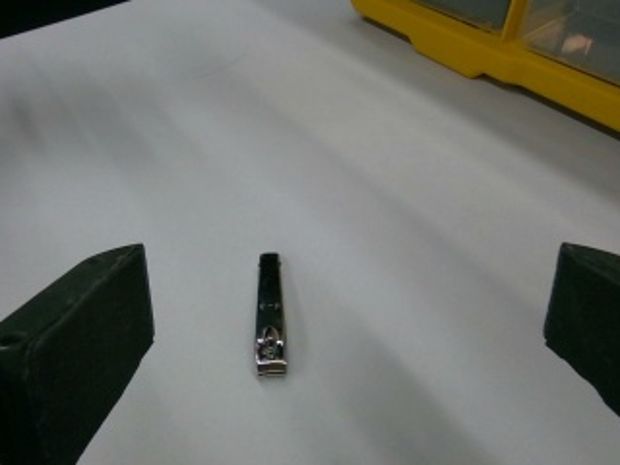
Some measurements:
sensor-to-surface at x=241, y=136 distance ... 252 mm
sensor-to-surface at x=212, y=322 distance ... 174 mm
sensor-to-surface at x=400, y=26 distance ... 298 mm
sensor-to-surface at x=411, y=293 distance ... 175 mm
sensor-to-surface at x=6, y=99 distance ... 302 mm
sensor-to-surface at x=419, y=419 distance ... 144 mm
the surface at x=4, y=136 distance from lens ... 272 mm
